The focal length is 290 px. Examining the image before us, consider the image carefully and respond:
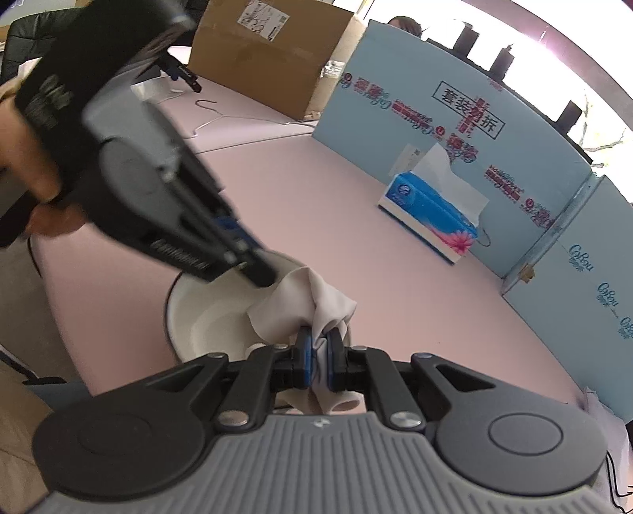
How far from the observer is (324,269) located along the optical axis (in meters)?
0.296

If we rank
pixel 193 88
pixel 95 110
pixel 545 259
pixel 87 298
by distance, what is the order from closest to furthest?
pixel 95 110 → pixel 87 298 → pixel 545 259 → pixel 193 88

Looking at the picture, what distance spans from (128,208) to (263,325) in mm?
88

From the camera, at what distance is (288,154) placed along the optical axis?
0.455 meters

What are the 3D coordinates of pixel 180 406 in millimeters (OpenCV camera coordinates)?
(-32, 33, 56)

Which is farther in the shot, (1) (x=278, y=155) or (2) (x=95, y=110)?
(1) (x=278, y=155)

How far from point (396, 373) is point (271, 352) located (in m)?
0.041

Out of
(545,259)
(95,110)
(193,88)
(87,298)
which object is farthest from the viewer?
(193,88)

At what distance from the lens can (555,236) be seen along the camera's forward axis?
348 mm

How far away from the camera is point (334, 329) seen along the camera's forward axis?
0.435 ft

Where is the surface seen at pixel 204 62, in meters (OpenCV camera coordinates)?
(-0.305, -0.530, 0.607)

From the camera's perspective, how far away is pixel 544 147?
13.70 inches

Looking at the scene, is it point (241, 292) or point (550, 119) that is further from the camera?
point (550, 119)

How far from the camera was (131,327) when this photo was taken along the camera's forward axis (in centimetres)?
17.2

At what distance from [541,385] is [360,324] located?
319 millimetres

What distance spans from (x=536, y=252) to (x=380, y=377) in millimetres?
470

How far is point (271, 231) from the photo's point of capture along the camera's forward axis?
30.4cm

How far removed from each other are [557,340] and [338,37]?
0.708 metres

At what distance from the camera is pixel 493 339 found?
337mm

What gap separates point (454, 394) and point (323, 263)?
245mm

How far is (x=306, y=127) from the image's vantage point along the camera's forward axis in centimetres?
59.4

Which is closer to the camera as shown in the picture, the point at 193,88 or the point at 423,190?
the point at 423,190

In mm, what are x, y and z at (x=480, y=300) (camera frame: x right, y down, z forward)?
(242, 58, 392)
